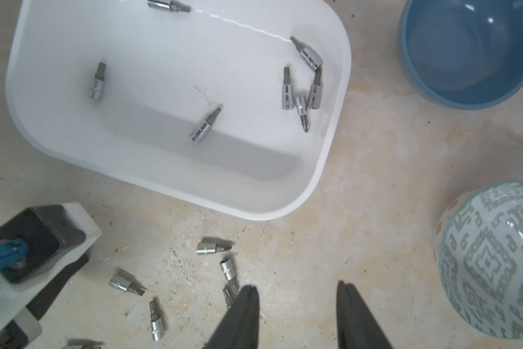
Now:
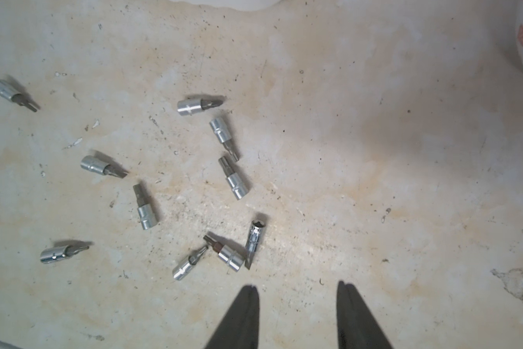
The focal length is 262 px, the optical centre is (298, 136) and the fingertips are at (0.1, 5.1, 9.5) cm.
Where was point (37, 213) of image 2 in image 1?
[58, 313]
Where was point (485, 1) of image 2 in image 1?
[420, 205]
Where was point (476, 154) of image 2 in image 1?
[407, 306]
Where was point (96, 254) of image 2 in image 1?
out of view
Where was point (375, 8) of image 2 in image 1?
[348, 198]
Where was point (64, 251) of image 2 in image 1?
out of view
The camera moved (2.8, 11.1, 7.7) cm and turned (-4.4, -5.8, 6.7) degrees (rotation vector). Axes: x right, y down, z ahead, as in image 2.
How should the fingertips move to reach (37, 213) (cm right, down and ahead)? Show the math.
Same point in image 1: (58, 313)
Lens distortion: small
Without the rotation = (58, 313) rotated by (4.4, 5.8, -6.7) degrees = (130, 295)
Parallax in x = 130 - 37 = 93 px
Pixels from centre = 130 - 298 = -168 px
Depth = (focal length · move right - pixels from centre · move ahead) / parallax = (262 · 2.8 - (-168) · 7.7) / 93 = (733.6 - (-1293.6)) / 93 = 2027.2 / 93 = 21.8 cm
Right of the camera ≈ -21.8 cm
Down from the camera ≈ 5.9 cm
Offset = (right, down, depth) - fingertips = (-21.8, 5.9, 21.8) - (0.1, 5.1, 9.5) = (-21.9, 0.8, 12.3) cm
Between the fingers? no
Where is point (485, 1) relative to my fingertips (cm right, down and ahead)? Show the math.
Same point in image 1: (420, 205)
Lens distortion: small, but non-square pixels can throw off triangulation
Estimated depth ≈ 17.2 cm
Right of the camera ≈ 12.3 cm
Down from the camera ≈ -8.3 cm
Offset = (right, down, depth) - fingertips = (12.3, -8.3, 17.2) - (0.1, 5.1, 9.5) = (12.2, -13.4, 7.7) cm
Between the fingers? no
